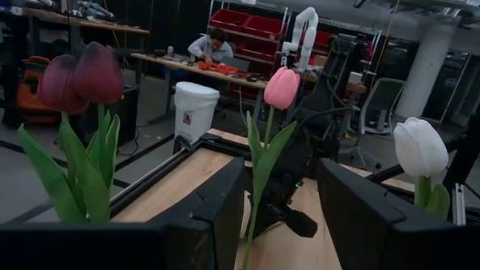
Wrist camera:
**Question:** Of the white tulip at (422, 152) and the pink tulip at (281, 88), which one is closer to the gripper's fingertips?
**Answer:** white tulip

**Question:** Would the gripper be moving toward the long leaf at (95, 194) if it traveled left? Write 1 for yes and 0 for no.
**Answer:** 1

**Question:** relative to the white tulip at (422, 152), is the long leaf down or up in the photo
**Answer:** down

